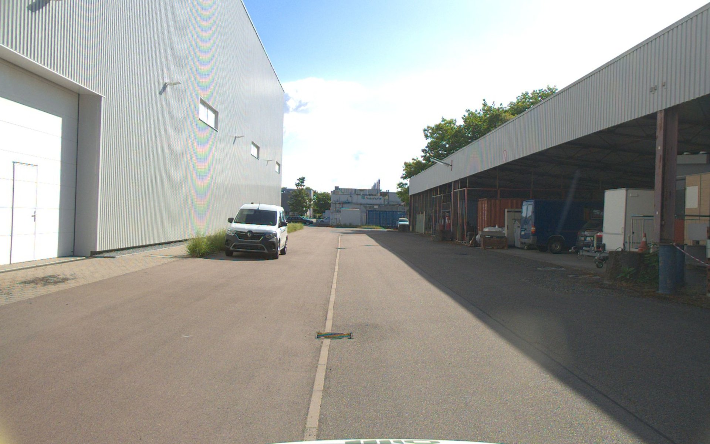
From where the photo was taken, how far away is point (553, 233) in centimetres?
2644

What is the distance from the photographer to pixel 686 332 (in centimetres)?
807

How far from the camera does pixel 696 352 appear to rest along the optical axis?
6.85 meters

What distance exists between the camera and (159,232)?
22.9m

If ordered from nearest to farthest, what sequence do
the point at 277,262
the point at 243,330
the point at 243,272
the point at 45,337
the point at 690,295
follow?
the point at 45,337 → the point at 243,330 → the point at 690,295 → the point at 243,272 → the point at 277,262

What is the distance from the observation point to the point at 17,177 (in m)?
14.0

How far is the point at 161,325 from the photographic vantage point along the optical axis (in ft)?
26.3

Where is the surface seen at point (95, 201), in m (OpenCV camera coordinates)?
(-7.58, -0.46, 17.04)

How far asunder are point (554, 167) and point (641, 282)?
29.0 meters

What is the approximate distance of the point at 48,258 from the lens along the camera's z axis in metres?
15.5

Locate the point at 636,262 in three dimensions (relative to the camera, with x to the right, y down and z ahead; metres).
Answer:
(6.22, 0.95, 13.47)

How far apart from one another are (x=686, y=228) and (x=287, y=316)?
32.1 feet

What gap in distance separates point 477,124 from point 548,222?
1913 inches

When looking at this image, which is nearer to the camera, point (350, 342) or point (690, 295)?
point (350, 342)

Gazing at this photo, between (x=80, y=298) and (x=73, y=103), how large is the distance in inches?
347

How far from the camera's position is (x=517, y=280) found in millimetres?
14864

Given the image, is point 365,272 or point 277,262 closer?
point 365,272

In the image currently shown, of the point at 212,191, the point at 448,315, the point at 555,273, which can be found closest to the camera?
the point at 448,315

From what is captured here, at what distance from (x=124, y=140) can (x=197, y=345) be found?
13.6m

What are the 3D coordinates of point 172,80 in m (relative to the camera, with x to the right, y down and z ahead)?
(-7.51, -5.24, 23.81)

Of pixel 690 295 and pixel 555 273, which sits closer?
pixel 690 295

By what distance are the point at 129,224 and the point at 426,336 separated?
14.4 meters

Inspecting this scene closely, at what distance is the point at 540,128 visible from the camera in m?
22.2
